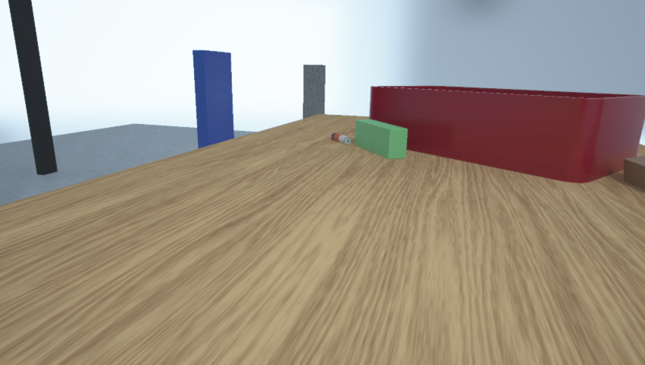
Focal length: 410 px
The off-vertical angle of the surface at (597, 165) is 0°.
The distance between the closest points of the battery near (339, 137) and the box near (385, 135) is 0.8 cm.
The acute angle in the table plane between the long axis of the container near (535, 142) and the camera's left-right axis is 52°.
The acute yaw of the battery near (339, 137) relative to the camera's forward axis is 25°.
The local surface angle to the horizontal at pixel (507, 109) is 90°.
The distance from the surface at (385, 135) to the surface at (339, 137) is 13.5 cm.
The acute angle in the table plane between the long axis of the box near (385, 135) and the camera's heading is 19°.
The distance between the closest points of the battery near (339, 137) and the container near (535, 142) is 4.5 cm.
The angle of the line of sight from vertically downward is 75°.
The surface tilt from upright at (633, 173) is 12°.
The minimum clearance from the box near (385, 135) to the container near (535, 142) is 1.8 cm.
